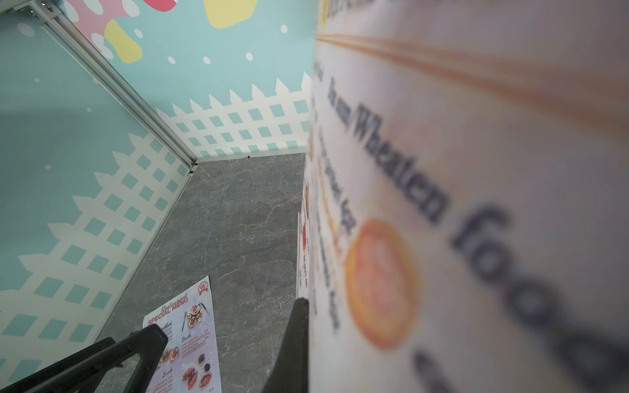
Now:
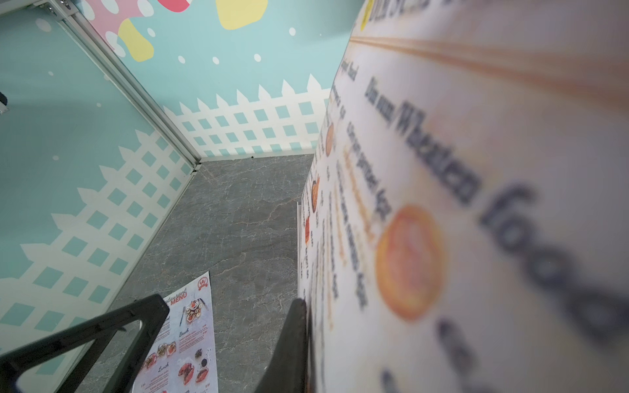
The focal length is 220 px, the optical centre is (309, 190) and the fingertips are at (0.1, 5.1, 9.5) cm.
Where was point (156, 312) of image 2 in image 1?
[154, 344]
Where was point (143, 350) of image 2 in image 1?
[142, 384]
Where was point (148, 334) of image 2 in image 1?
[146, 368]
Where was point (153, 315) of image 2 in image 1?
[151, 347]
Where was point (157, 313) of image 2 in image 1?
[155, 345]
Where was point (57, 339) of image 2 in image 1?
[51, 389]
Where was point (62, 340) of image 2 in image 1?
[56, 389]
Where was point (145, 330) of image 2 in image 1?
[143, 364]
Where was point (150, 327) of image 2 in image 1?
[148, 360]
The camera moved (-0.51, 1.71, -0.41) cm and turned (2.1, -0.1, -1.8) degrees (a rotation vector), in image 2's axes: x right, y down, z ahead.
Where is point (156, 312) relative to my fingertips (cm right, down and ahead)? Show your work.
Same point in image 1: (154, 344)
Lens distortion: small, but non-square pixels can throw off triangulation
Estimated depth ≈ 14.3 cm
Right of the camera ≈ -9.9 cm
Down from the camera ≈ 7.4 cm
Offset = (right, down, depth) − fingertips = (-9.9, 7.4, 14.3) − (0.1, 5.1, 9.5) = (-10.0, 2.3, 4.8) cm
Would the fingertips close on that exact spot? no
